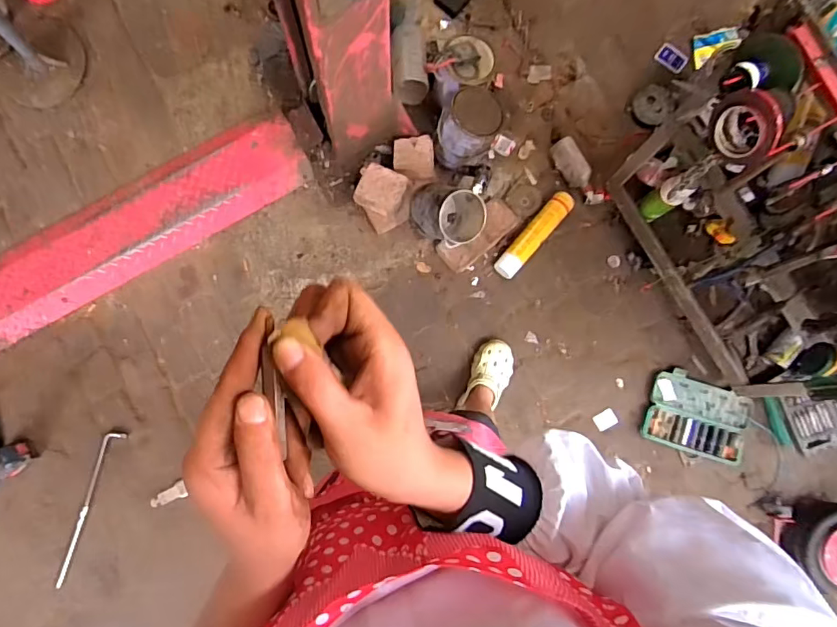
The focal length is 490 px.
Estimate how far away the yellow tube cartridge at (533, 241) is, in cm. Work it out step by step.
Endpoints: (569, 193), (499, 276)
True size ≈ 31.5 cm
Size in pixels = √((569 - 499)² + (276 - 193)²) = 109 px
Depth = focal length × true size / size in pixels = 490 × 31.5 / 109 = 141.6 cm
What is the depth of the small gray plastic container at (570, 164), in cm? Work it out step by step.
Endpoints: (556, 142), (587, 189)
True size ≈ 16.6 cm
Size in pixels = √((587 - 556)² + (189 - 142)²) = 56 px
Depth = focal length × true size / size in pixels = 490 × 16.6 / 56 = 145.3 cm
